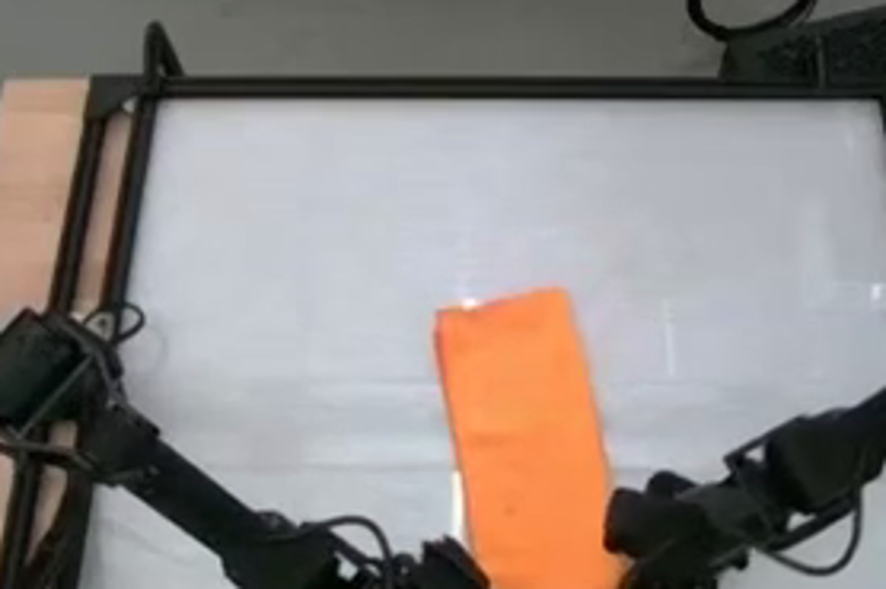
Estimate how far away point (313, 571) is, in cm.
76.4
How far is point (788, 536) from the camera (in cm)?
75.7
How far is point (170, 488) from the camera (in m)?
0.691
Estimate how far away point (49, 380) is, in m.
0.678
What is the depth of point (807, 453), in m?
0.759
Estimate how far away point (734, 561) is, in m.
0.828
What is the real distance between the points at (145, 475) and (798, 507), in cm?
47.3
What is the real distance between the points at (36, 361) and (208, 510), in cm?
15.5
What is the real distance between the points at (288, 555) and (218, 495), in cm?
7.8
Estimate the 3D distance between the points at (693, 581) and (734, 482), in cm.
11.9
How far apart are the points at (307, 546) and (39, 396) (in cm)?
22.2
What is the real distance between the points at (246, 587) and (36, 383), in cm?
21.0
